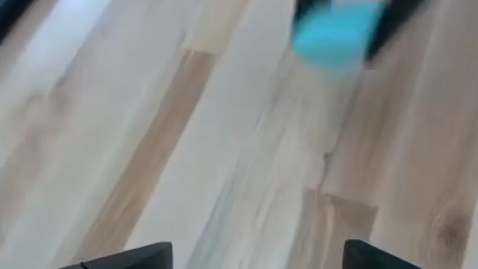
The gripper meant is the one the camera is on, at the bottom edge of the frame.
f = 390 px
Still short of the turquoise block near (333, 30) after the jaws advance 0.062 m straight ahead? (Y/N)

Y

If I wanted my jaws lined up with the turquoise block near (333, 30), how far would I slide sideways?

0.057 m to the right

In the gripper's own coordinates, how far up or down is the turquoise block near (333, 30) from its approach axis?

0.068 m up

